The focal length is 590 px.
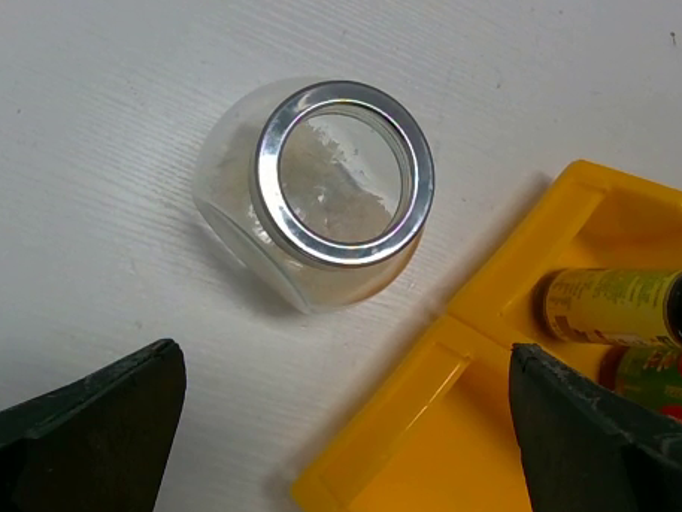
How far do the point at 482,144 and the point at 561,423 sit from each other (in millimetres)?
262

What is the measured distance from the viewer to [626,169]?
37.2cm

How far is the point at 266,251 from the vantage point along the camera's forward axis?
8.94 inches

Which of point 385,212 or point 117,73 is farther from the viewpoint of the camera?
point 117,73

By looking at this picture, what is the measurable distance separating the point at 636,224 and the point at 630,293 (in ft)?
0.213

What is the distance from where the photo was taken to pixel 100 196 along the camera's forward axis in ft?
0.947

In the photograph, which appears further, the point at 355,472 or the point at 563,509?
the point at 355,472

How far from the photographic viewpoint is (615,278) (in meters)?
0.289

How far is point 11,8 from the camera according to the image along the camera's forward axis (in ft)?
0.932

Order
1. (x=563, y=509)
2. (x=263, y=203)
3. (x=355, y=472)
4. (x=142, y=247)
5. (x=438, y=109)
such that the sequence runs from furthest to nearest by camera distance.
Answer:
(x=438, y=109), (x=142, y=247), (x=355, y=472), (x=263, y=203), (x=563, y=509)

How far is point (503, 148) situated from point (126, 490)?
0.295 m

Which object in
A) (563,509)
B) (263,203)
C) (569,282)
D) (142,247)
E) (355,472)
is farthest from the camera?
(569,282)

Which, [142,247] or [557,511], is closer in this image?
[557,511]

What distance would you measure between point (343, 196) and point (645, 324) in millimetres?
155

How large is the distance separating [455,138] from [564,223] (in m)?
0.079

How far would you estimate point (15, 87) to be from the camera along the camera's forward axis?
0.282 m

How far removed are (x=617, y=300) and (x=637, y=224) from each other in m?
0.063

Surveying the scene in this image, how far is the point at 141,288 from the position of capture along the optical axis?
0.952ft

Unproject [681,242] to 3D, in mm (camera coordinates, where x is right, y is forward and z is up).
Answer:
(181, 303, 7)

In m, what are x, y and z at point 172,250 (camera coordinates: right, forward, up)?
(-0.084, 0.296, 0.003)

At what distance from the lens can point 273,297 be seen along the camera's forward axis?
1.007ft

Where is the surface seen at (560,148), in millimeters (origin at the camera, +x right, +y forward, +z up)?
(136, 360, 66)

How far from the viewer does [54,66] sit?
0.942ft
